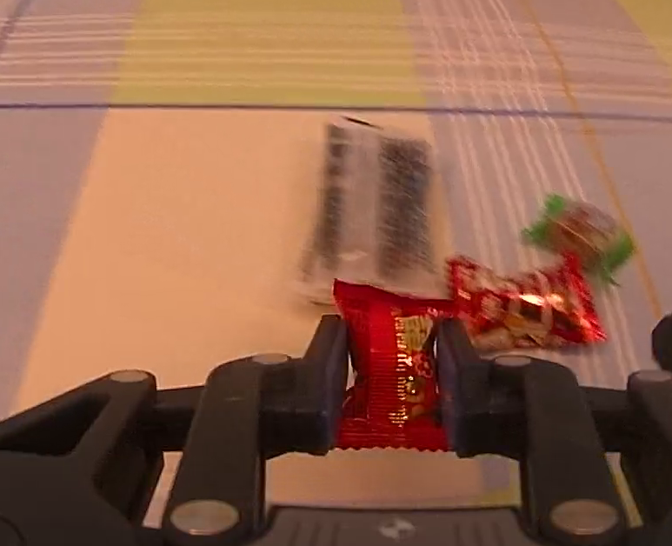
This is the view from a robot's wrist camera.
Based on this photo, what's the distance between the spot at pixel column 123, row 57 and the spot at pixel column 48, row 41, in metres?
0.051 m
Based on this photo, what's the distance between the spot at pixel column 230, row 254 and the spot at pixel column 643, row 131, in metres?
0.203 m
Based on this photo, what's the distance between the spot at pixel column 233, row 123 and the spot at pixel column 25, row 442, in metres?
0.215 m
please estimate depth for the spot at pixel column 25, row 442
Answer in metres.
0.080 m
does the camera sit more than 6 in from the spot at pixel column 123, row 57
yes
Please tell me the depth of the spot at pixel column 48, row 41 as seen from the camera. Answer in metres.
0.310 m
